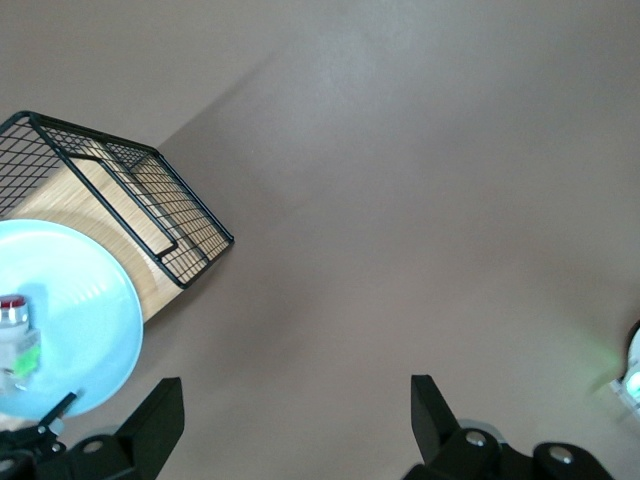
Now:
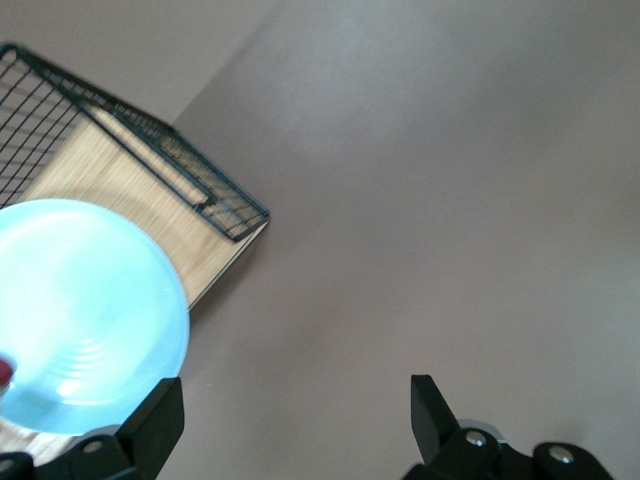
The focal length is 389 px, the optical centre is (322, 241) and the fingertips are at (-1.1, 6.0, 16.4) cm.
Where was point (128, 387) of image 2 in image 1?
[84, 383]
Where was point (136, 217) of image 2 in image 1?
[109, 242]
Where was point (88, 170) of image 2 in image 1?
[75, 196]
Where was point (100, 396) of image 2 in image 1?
[60, 387]
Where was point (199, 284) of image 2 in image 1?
[157, 305]
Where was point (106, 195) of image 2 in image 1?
[86, 220]
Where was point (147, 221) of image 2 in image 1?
[119, 247]
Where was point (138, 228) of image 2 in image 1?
[108, 252]
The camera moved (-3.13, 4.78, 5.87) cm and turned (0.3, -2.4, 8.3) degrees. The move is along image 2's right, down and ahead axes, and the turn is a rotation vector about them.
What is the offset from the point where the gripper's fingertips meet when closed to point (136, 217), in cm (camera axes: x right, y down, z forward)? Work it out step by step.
Same point in image 1: (109, 242)
Lens distortion: small
With the camera's turn undone = (109, 242) rotated by (-0.3, 2.4, -8.3) degrees = (132, 273)
Parallax in y = 273 − 217 = 56 px
Pixels from centre = 273 − 241 = 32 px
Depth = (focal length × move down − pixels from centre × move ahead) / parallax = (389 × 4.78 − 32 × 5.87) / 56 = (1859.42 − 187.84) / 56 = 1671.58 / 56 = 29.8 cm
Right of the camera ≈ -14.4 cm
Down from the camera ≈ -1.9 cm
From the fingertips = (right, down, depth) − fingertips = (-14.4, -1.9, 29.8) − (-1.1, 6.0, 16.4) = (-13.3, -7.9, 13.4) cm
Between the fingers? no
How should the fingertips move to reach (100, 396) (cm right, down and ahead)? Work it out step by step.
Same point in image 1: (60, 387)
Lens distortion: small, but the point shifts too little to triangulate reliably
Depth by eye ≈ 31.2 cm
Right of the camera ≈ -18.1 cm
Down from the camera ≈ 12.6 cm
From the fingertips = (right, down, depth) − fingertips = (-18.1, 12.6, 31.2) − (-1.1, 6.0, 16.4) = (-17.0, 6.6, 14.8) cm
Between the fingers? no
